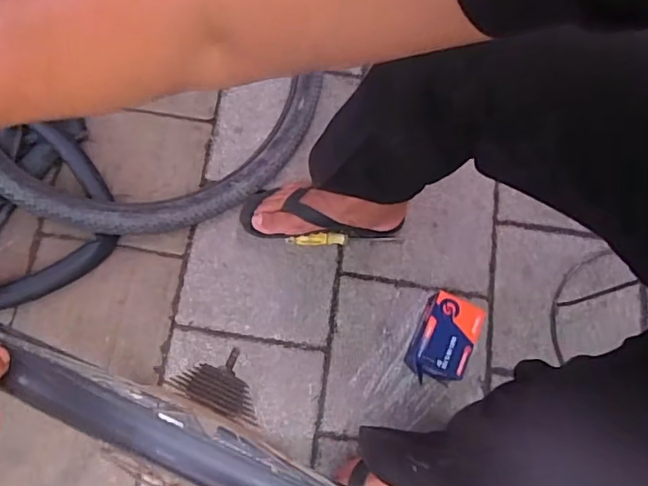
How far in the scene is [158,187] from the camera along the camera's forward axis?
0.875 metres

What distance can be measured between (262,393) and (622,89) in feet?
1.960

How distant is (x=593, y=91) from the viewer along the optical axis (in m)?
0.412

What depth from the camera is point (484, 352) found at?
841 millimetres

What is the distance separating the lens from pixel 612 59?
387mm

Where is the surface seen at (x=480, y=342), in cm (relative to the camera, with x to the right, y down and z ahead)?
(24.2, 15.6, 84.0)

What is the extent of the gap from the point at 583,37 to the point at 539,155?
0.376ft

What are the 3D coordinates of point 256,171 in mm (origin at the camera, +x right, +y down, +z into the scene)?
(-110, -114, 841)

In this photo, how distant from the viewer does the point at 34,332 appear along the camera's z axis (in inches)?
31.21

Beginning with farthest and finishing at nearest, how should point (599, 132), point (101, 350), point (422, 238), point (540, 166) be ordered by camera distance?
point (422, 238) > point (101, 350) > point (540, 166) > point (599, 132)

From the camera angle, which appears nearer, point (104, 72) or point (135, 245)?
point (104, 72)

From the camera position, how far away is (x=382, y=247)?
0.873 m

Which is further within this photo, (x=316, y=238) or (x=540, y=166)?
(x=316, y=238)

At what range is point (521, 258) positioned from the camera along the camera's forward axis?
35.09 inches

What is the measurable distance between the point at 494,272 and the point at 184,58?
712mm

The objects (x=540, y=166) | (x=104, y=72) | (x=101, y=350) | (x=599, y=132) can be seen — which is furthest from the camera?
(x=101, y=350)

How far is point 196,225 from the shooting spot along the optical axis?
2.764 ft

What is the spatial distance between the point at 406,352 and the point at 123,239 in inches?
19.20

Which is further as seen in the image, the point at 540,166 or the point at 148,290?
the point at 148,290

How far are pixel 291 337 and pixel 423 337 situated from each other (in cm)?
20.1

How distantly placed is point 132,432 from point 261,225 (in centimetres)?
57.9

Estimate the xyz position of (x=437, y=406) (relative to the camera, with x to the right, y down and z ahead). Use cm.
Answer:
(17.2, 25.1, 81.3)

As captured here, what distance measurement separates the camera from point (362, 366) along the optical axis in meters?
0.818
